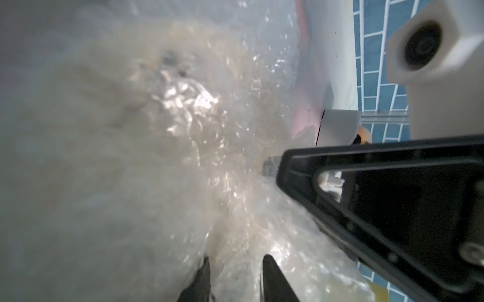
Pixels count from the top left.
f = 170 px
the bubble wrap seen at (145, 112) separation from fingertips:
3.2 inches
